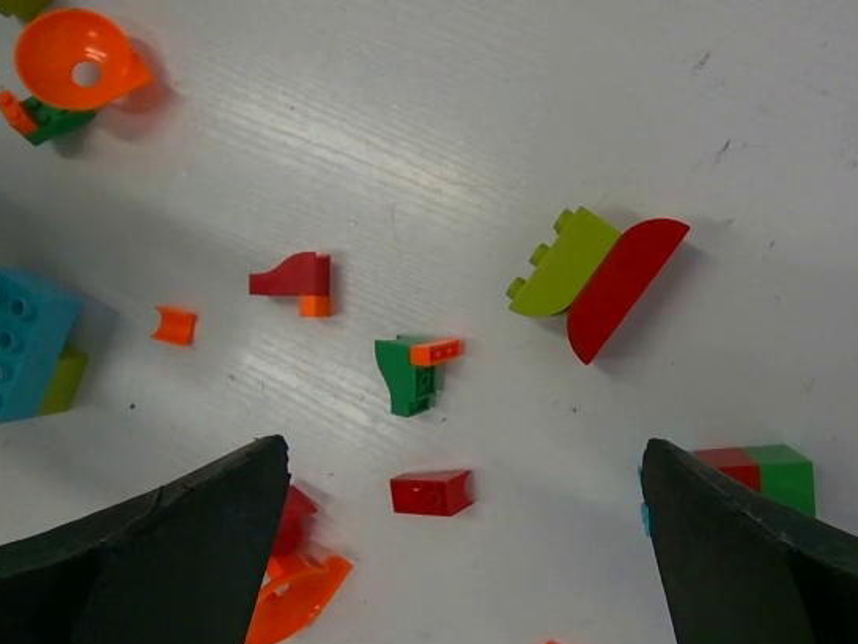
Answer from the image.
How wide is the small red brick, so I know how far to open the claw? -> Approximately 1.9 centimetres.
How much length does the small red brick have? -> Approximately 3.7 centimetres.
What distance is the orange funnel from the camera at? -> Approximately 27.7 centimetres.
